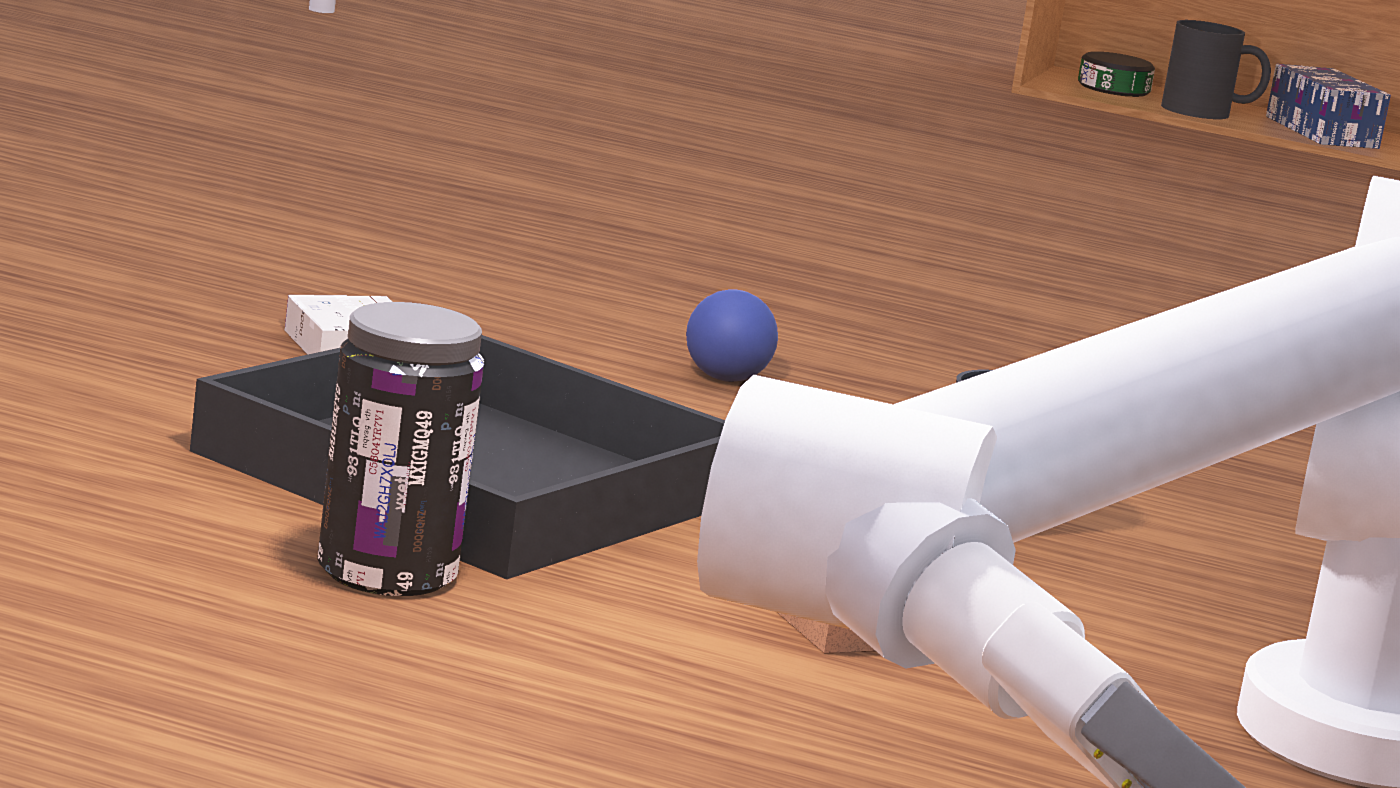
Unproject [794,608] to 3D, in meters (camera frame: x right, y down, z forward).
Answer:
(0.043, 0.098, 1.395)

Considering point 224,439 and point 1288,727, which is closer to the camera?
point 1288,727

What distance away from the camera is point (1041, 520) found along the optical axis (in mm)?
1450

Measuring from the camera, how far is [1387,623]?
1660 millimetres

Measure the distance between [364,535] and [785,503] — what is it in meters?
0.415

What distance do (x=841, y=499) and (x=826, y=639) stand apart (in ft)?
1.260

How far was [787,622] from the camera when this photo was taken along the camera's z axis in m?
1.777

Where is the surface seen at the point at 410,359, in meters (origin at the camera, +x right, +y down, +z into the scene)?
(-0.159, -0.019, 1.686)

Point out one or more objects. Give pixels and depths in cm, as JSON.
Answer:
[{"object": "jar", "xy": [401, 448], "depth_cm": 169.8}]

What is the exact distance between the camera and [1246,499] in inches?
83.76

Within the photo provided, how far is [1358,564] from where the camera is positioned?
1.663m

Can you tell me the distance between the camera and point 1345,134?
338.7cm

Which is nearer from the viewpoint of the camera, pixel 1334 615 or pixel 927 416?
pixel 927 416

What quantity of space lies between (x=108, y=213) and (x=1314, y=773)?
3.811ft

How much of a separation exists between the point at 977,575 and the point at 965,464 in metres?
0.055

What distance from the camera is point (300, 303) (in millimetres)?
2166

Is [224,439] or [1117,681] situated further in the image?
[224,439]

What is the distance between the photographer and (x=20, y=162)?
8.355ft
